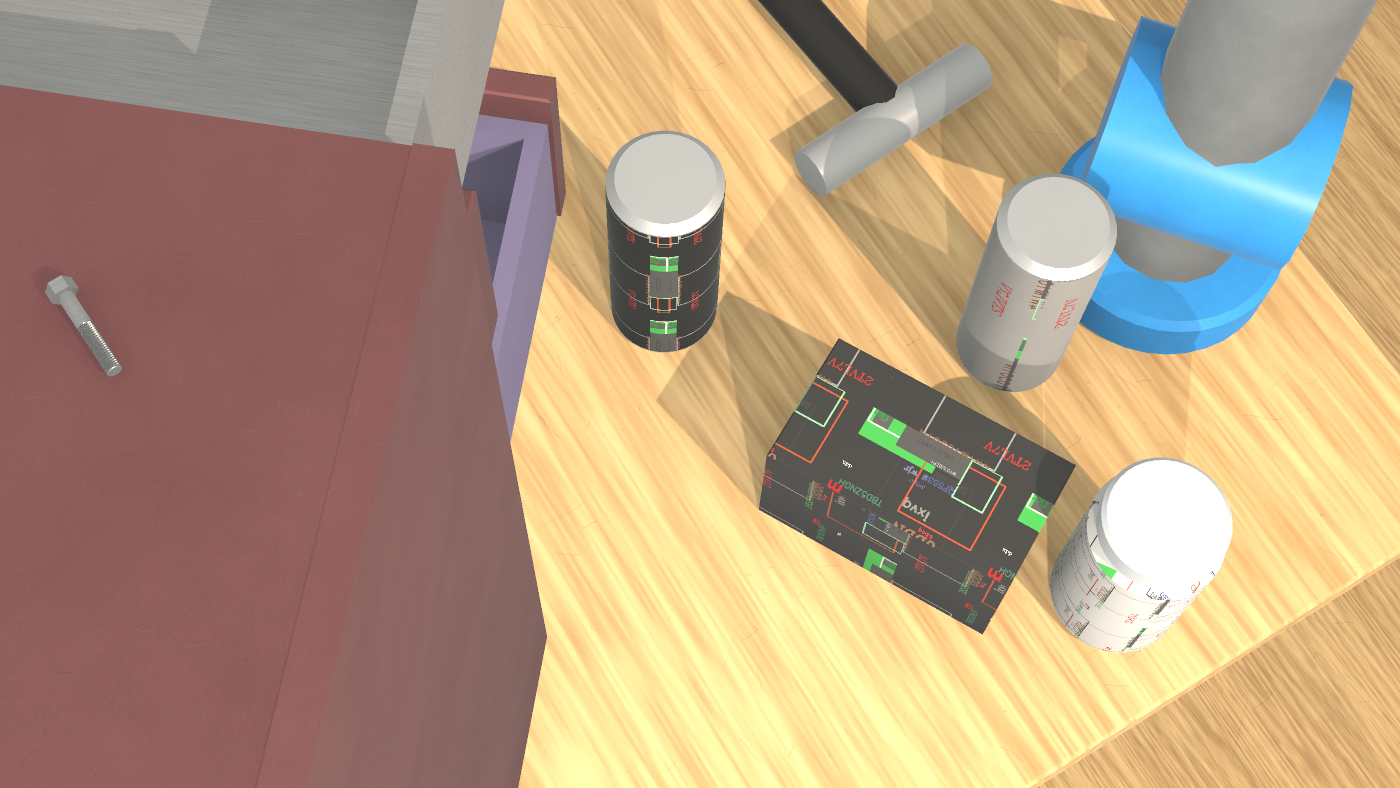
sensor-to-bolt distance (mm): 475
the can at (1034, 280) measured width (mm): 51
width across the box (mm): 121
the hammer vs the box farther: hammer
